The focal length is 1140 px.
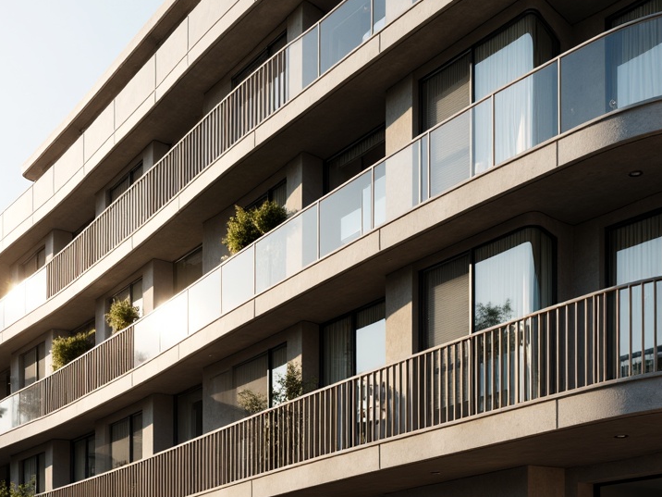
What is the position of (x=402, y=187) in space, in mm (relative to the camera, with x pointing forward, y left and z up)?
(18224, -1150, 979)

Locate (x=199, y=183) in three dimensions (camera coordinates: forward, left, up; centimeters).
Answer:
(2522, 290, 143)

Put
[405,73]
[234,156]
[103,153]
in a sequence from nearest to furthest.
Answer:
[405,73], [234,156], [103,153]

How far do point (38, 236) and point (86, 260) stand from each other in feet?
23.1

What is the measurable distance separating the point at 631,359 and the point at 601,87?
142 inches

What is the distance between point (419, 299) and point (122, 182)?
53.3 feet

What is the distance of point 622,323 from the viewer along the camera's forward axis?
46.4ft

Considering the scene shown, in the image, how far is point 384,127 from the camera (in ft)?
70.9

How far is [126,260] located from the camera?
96.7 feet

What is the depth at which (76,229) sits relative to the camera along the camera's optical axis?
123ft

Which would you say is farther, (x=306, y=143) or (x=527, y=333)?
(x=306, y=143)

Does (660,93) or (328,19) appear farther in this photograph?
(328,19)

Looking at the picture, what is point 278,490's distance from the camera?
2026 centimetres

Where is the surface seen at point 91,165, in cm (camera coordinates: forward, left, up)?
(3229, 674, 234)

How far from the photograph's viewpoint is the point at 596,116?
14702 millimetres

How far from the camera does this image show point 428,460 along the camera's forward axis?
16545 mm

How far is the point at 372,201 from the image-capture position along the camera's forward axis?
62.4ft

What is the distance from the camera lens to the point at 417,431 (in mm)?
16811

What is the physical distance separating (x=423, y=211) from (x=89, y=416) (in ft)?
55.5

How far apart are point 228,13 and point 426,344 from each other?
975 cm

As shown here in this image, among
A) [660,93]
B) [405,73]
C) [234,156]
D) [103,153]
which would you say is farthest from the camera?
[103,153]

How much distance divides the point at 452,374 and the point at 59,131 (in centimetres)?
2485

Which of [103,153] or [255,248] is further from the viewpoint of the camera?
[103,153]
